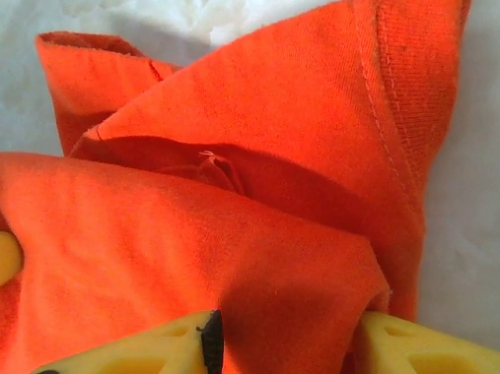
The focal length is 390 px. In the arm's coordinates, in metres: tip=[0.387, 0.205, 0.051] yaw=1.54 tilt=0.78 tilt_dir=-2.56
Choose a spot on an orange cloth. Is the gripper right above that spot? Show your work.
Orange cloth: pixel (306, 128)
Where the gripper would land: (287, 330)
Error right in the picture ~ 0.002 m
Error up in the picture ~ 0.053 m
Picture right, in the arm's axes = (cos(yaw), sin(yaw)) = (cos(1.54), sin(1.54)) = (0.031, 1.000)
Picture up, in the arm's axes = (-sin(yaw), cos(yaw)) = (-1.000, 0.031)
Move = error right * picture right + error up * picture up = 0.002 * (0.031, 1.000) + 0.053 * (-1.000, 0.031) = (-0.053, 0.004) m
Goal = tip + move = (0.387, 0.205) + (-0.053, 0.004) = (0.334, 0.209) m
Distance to move = sqrt((-0.053)**2 + 0.004**2) = 0.053 m
Lined up (within 0.02 m)? 0.053 >= 0.02, so no
